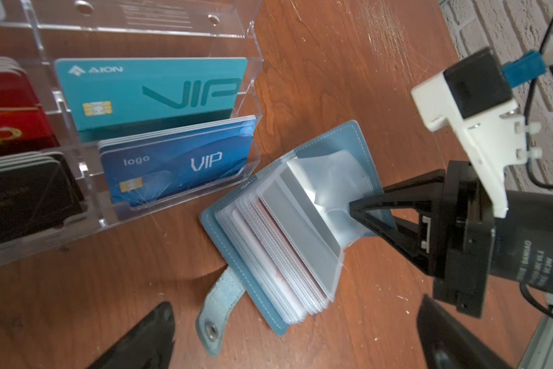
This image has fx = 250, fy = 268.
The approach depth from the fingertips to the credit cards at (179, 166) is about 7.6 centimeters.
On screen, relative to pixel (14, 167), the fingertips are lower.
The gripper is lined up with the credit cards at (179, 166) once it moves 7.0 centimeters to the left and 2.2 centimeters up.
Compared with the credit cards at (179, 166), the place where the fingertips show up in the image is lower.
